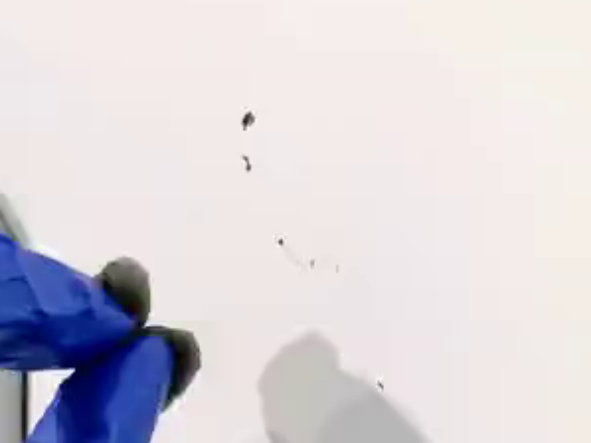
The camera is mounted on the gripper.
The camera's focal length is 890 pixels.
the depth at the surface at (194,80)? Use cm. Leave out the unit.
19.0
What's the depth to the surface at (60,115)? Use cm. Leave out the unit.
24.0
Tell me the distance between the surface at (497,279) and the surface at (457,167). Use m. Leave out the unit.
0.018
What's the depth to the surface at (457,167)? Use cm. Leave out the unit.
13.0
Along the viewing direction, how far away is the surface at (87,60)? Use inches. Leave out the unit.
9.2
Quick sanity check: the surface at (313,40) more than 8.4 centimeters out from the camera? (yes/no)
Yes
